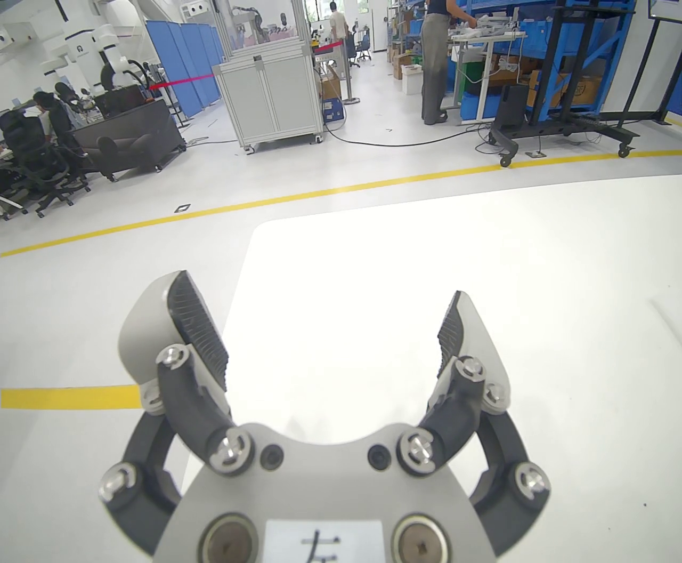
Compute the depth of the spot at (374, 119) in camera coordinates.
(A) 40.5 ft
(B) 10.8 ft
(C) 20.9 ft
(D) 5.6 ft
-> B
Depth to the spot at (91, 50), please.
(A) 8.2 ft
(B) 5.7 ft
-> A
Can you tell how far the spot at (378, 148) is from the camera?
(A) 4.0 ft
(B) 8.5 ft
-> B
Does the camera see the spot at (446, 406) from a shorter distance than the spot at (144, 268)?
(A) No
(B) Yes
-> B
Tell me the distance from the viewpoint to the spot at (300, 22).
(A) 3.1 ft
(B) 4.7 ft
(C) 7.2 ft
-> C
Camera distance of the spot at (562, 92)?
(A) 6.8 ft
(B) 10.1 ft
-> A
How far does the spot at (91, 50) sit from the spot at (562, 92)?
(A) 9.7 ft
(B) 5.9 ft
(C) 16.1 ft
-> C
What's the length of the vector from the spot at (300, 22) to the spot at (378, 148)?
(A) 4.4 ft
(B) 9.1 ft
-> A
